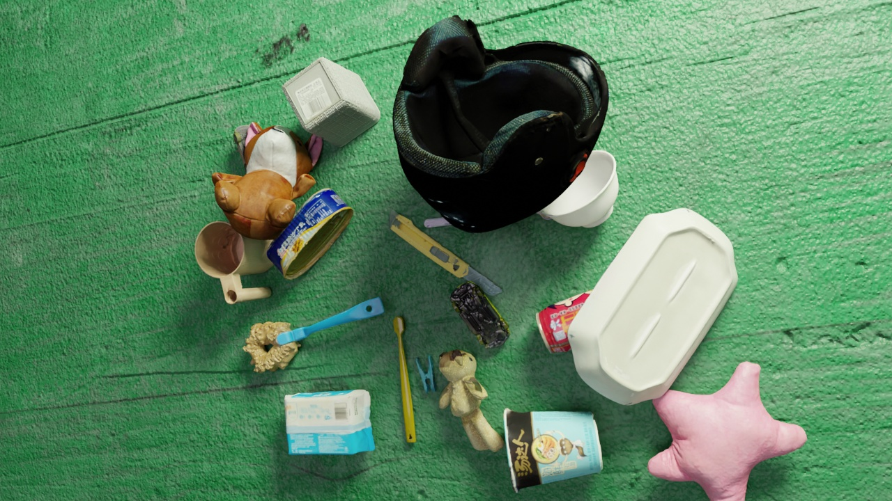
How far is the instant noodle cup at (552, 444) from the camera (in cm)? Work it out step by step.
Edge pixels: (506, 449), (601, 449)
Physical span ≈ 12.7 cm
Span in the image = 601 - 506 = 95 px
Focal length ≈ 640 px
Depth = focal length · physical span / span in the image = 640 · 12.7 / 95 = 85.6 cm
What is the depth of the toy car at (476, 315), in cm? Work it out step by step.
Edge pixels: (458, 286), (502, 345)
Physical span ≈ 10.6 cm
Span in the image = √((502 - 458)² + (345 - 286)²) = 74 px
Depth = focal length · physical span / span in the image = 640 · 10.6 / 74 = 91.7 cm
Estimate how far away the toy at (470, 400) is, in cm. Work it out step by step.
Edge pixels: (447, 351), (480, 450)
Physical span ≈ 14.9 cm
Span in the image = √((480 - 447)² + (450 - 351)²) = 104 px
Depth = focal length · physical span / span in the image = 640 · 14.9 / 104 = 91.7 cm
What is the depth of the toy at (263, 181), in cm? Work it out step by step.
Edge pixels: (288, 129), (235, 231)
Physical span ≈ 16.7 cm
Span in the image = √((288 - 235)² + (231 - 129)²) = 115 px
Depth = focal length · physical span / span in the image = 640 · 16.7 / 115 = 92.9 cm
